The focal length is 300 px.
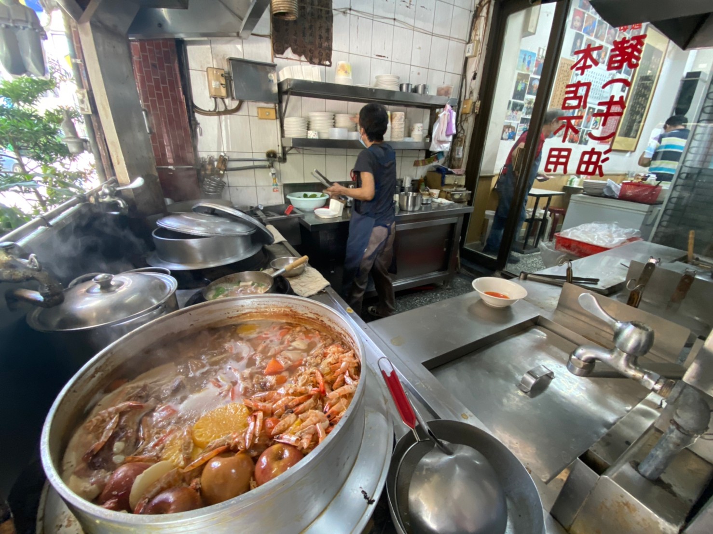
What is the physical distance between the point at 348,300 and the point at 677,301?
242 cm

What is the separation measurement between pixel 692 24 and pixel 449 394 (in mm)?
1929

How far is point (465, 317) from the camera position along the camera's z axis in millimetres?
1483

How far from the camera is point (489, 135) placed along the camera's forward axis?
424 cm

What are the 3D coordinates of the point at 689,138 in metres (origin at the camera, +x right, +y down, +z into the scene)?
(3.73, -1.44, 3.32)

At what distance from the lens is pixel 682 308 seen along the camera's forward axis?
4.76ft

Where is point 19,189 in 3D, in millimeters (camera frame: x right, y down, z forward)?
(-1693, -391, 1492)

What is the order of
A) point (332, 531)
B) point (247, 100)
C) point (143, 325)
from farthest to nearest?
point (247, 100) > point (143, 325) > point (332, 531)

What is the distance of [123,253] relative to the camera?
5.56 ft

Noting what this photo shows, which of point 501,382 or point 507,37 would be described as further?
point 507,37

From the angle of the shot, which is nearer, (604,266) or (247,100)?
(604,266)

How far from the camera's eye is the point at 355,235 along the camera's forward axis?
115 inches

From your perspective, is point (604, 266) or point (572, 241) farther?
point (572, 241)

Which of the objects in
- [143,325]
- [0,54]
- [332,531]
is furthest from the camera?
[0,54]

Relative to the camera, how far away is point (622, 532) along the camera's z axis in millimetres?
584

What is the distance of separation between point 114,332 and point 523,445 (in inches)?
54.1

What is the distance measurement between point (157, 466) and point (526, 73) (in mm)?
5388

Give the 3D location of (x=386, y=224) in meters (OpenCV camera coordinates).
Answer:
(0.30, -0.42, 2.92)

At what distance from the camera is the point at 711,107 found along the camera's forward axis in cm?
318

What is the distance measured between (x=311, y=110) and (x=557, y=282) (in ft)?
9.61

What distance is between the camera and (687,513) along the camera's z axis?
538 millimetres

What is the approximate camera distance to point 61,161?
1.86 meters

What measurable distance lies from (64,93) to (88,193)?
730 mm
